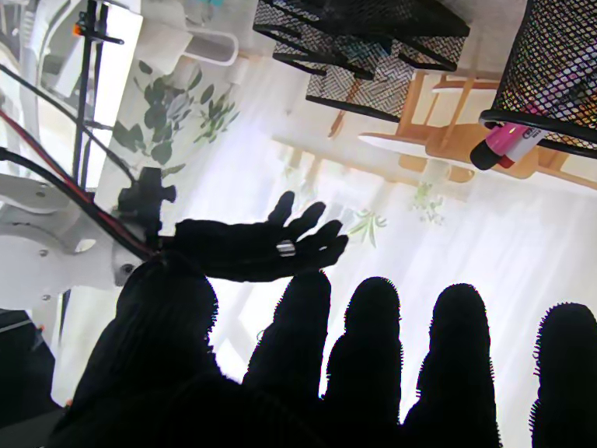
> Relative to the pink marker at x=571, y=82, how far back does the spot at pixel x=83, y=173 sit? [cm] Answer in JSON.
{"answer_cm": 116.6}
> Relative to the spot at pixel x=475, y=72, how far back does the spot at pixel x=198, y=173 sit? [cm] Answer in JSON.
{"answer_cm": 58.0}
> Relative to the spot at pixel x=427, y=15, how far back does the spot at pixel x=87, y=142 sit? [cm] Answer in JSON.
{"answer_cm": 99.7}
> What's the camera depth reading for the spot at pixel x=171, y=130? [cm] Answer in JSON.
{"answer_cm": 121.9}
> How far away does the spot at pixel x=24, y=19 sit from the point where this was shot? [cm] Answer in JSON.
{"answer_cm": 147.0}
> How far from the spot at pixel x=475, y=72 is the pink marker at x=571, y=82? [cm] Answer in JSON.
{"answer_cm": 37.7}
